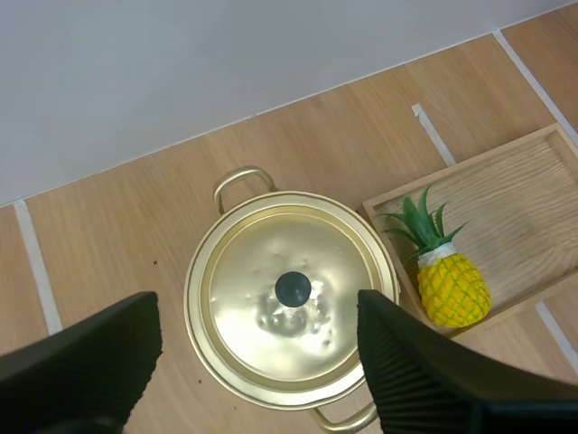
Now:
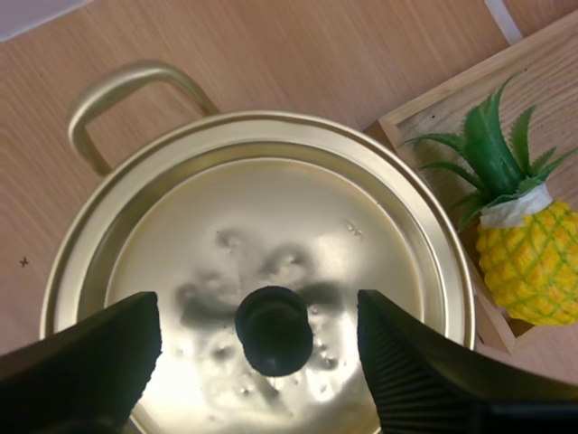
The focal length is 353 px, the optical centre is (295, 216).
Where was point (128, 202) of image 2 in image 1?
[231, 227]
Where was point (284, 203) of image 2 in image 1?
[304, 236]
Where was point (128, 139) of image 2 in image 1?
[221, 202]
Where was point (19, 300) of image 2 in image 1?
[149, 284]
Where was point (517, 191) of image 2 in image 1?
[434, 245]
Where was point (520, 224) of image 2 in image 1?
[434, 263]
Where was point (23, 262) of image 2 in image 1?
[155, 262]
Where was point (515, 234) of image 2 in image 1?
[431, 268]
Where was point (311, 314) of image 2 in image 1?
[312, 289]
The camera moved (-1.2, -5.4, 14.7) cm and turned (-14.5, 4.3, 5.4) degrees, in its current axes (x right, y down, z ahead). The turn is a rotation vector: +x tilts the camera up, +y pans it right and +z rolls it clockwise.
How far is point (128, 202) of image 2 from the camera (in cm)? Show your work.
Same point in image 1: (231, 227)
Lens distortion: small
Corrected for the turn = (231, 227) rotated by (14.5, -4.3, -5.4) degrees = (198, 143)
Parallax in x = 198 − 128 = 70 px
Pixels from centre = 198 − 295 = -97 px
Depth = (focal length × move right − pixels from centre × move ahead) / parallax = (353 × (-1.2) − (-97) × 14.7) / 70 = (-423.6 − (-1425.9)) / 70 = 1002.3 / 70 = 14.3 cm
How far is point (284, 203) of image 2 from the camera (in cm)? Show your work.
Same point in image 1: (304, 236)
Lens distortion: small
Corrected for the turn = (304, 236) rotated by (14.5, -4.3, -5.4) degrees = (275, 146)
Parallax in y = 146 − 203 = -57 px
Pixels from centre = 146 − 216 = -70 px
Depth = (focal length × move down − pixels from centre × move ahead) / parallax = (353 × (-5.4) − (-70) × 14.7) / (-57) = (-1906.2 − (-1029)) / (-57) = -877.2 / (-57) = 15.4 cm
